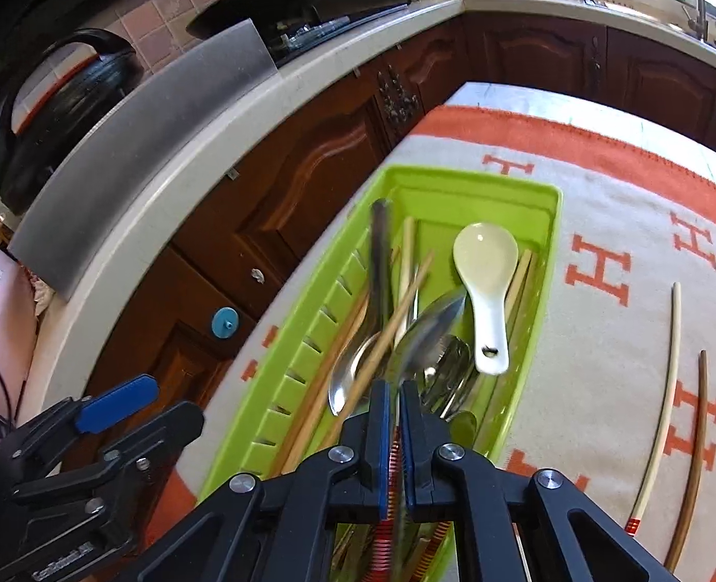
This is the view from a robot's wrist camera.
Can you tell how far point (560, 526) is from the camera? 4.2cm
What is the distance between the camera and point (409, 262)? 20.4cm
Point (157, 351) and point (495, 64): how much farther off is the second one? 33.7cm
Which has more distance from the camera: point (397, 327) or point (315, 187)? Point (315, 187)
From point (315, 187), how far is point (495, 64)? 64.8cm
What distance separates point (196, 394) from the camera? 33.3cm
